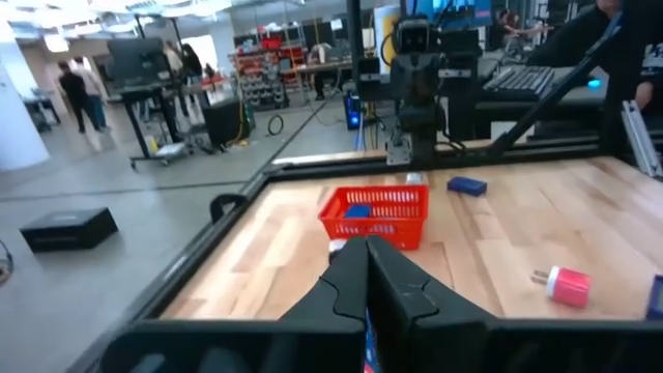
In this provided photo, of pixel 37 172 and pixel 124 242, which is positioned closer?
pixel 124 242

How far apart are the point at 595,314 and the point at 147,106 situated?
198.85 inches

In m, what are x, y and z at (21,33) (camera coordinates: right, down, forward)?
(-4.212, -2.095, 4.476)

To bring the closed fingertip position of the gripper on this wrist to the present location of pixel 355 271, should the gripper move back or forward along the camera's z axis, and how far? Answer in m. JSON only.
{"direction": "back", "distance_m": 0.032}

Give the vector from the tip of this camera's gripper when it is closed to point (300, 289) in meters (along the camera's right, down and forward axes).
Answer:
(-0.053, 0.109, 0.319)

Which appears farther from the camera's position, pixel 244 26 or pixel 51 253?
pixel 244 26

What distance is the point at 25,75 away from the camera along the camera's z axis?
15.094 feet

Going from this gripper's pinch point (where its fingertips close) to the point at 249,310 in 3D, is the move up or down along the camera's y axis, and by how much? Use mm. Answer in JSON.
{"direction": "down", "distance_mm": 128}

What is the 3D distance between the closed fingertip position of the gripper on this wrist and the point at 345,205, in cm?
45.4

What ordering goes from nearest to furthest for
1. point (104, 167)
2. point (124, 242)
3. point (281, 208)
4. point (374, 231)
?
point (374, 231) < point (281, 208) < point (124, 242) < point (104, 167)

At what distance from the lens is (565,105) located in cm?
84.9

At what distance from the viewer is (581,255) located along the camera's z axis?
408mm

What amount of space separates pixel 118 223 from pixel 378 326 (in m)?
3.17

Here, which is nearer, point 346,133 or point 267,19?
point 346,133

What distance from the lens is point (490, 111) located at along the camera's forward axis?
935mm

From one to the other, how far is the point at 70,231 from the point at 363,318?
298.4 centimetres

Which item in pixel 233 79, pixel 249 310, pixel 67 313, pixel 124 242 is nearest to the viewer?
pixel 249 310

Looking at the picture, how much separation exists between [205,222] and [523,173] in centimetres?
232.1

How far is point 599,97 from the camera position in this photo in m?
0.82

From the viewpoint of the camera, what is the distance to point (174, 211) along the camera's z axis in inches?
108.90

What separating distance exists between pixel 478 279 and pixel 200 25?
550.4cm

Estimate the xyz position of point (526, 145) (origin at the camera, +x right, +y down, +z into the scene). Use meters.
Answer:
(0.415, -0.095, 0.718)

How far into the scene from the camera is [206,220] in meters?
2.55

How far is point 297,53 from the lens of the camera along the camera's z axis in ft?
16.80

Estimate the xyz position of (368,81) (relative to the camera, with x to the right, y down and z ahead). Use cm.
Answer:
(10.9, -34.7, 107.5)

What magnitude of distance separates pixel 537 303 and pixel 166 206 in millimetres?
3028

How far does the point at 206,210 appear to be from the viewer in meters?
2.71
